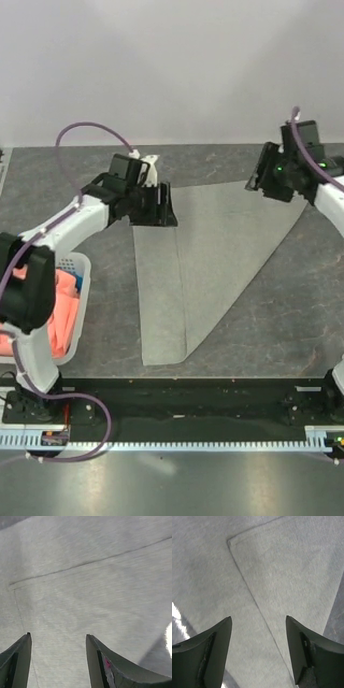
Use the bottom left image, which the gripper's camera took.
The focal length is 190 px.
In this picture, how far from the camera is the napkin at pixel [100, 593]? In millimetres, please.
316mm
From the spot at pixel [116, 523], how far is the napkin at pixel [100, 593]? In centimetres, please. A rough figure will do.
11cm
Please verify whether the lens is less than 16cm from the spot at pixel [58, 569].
No
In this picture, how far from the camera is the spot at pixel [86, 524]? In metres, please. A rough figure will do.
0.31m
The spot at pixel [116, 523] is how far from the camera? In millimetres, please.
296mm
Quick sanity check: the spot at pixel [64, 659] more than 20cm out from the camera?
Yes
